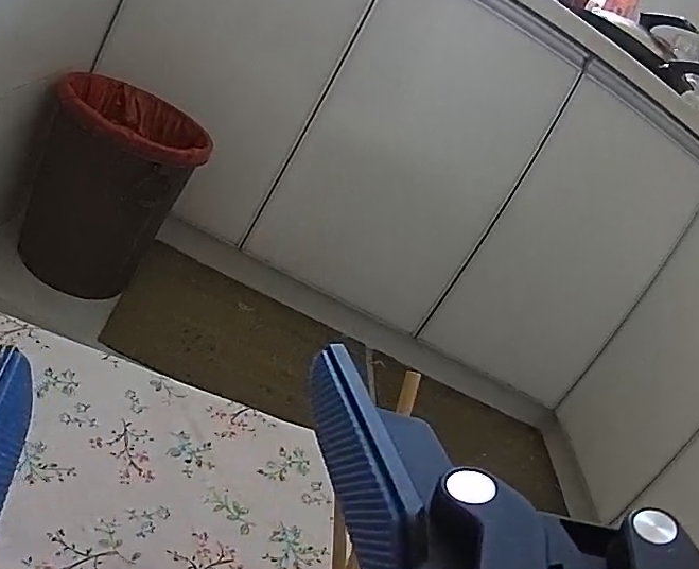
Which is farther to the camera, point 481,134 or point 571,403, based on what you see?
point 571,403

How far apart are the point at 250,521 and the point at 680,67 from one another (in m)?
1.21

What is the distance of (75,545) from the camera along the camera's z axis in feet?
1.19

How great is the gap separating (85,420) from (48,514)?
0.09 m

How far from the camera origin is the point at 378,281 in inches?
50.78

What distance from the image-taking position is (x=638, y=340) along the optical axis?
1.28 metres

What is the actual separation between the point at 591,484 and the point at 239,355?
0.75 m

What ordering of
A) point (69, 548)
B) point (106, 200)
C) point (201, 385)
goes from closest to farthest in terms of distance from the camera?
point (69, 548), point (106, 200), point (201, 385)

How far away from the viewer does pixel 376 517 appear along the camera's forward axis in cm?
8.6

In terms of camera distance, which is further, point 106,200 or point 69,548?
point 106,200

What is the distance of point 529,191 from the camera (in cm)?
120.8

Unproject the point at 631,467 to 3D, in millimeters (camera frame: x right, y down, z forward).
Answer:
(548, 348, 1126)

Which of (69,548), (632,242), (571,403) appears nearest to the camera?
(69,548)

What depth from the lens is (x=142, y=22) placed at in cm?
103.9

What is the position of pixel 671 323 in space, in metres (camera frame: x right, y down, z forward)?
(0.655, 0.094, 1.200)

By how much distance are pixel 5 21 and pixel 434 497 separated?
2.412 feet

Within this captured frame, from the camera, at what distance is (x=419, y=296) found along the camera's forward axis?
1.31 meters

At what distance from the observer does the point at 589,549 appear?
0.280 ft

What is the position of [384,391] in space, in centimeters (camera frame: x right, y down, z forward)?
(7.4, 20.9, 128.8)

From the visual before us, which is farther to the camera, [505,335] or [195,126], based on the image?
[505,335]

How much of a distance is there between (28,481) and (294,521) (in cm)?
20.4

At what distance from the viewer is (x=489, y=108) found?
1.13 metres

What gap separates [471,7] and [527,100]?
19.4 cm
